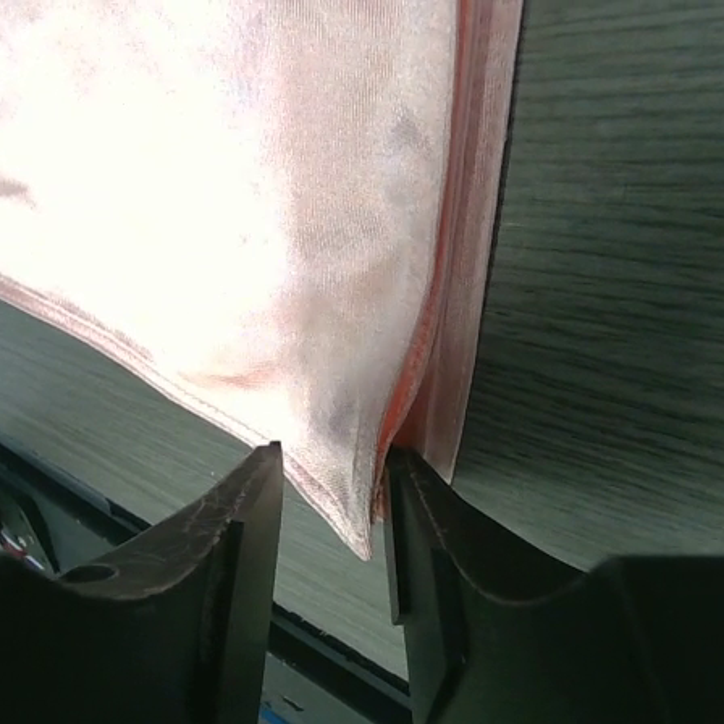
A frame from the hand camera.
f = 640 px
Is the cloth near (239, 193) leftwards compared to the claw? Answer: Yes.
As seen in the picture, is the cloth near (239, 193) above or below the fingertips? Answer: Above.
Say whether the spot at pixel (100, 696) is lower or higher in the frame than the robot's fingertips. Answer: Lower.
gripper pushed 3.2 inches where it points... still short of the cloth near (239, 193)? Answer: No.
